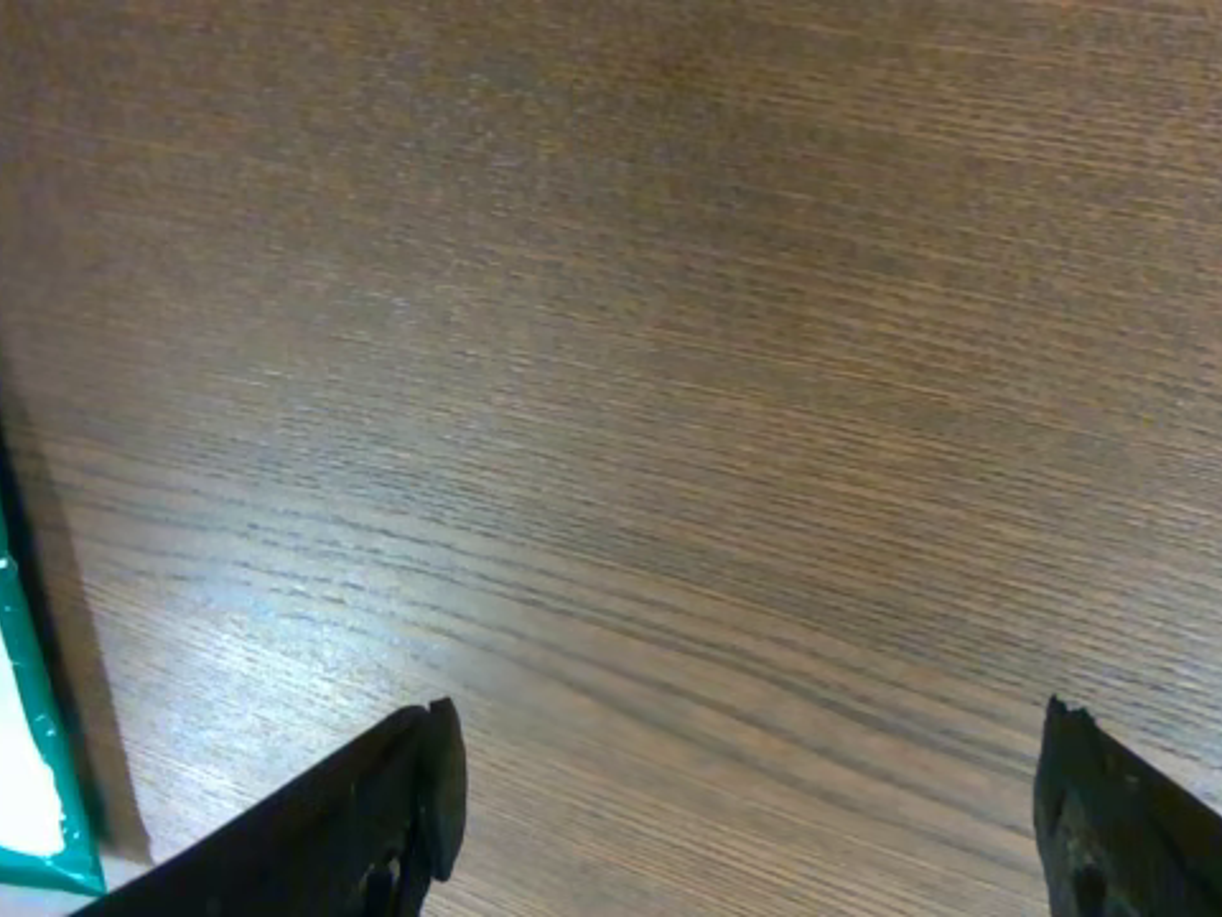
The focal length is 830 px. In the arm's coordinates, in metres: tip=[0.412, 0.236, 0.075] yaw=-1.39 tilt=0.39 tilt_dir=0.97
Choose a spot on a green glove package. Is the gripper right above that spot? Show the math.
Green glove package: at (3, 813)
Spot straight below the gripper: (840, 564)
Error right in the picture ~ -0.249 m
Error up in the picture ~ -0.096 m
Picture right, in the arm's axes = (cos(yaw), sin(yaw)) = (cos(-1.39), sin(-1.39)) = (0.180, -0.984)
Picture up, in the arm's axes = (-sin(yaw), cos(yaw)) = (0.984, 0.180)
Move = error right * picture right + error up * picture up = -0.249 * (0.180, -0.984) + (-0.096) * (0.984, 0.180) = (-0.139, 0.228) m
New position = tip + move = (0.412, 0.236) + (-0.139, 0.228) = (0.273, 0.464) m
Length of the move = sqrt((-0.139)**2 + 0.228**2) = 0.267 m
Lined up (within 0.02 m)? 0.267 >= 0.02, so no
